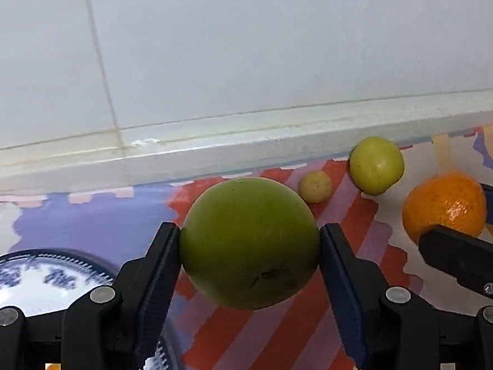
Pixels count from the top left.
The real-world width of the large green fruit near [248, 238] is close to 5 centimeters.
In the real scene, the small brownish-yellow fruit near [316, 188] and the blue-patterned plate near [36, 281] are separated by 24 centimeters, point to point.
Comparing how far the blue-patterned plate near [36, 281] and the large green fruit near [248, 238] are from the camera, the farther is the blue-patterned plate.
